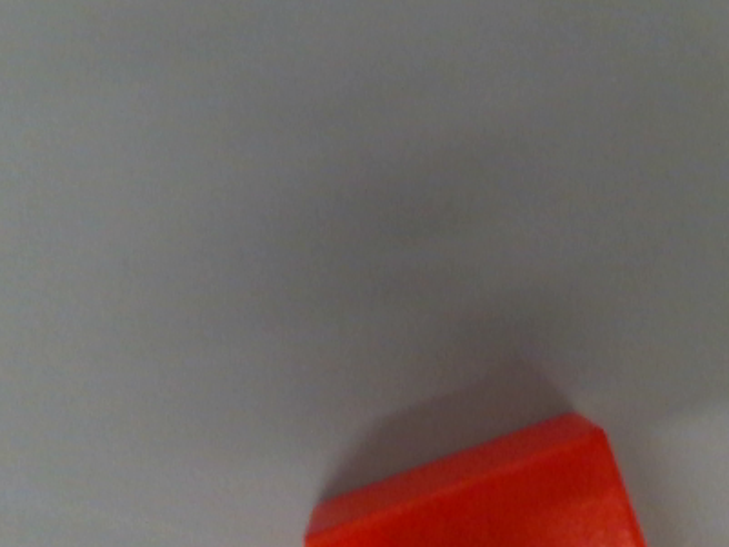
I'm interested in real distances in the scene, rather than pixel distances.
Compute the norm of the vector from the point at (459, 353) to the point at (515, 415). Close to 13 millimetres.
What is the distance between the camera and the point at (60, 437)? It's roughly 177 millimetres from the lens.
How far is the point at (702, 24) from me, looking through this camera? Maybe 177 millimetres.
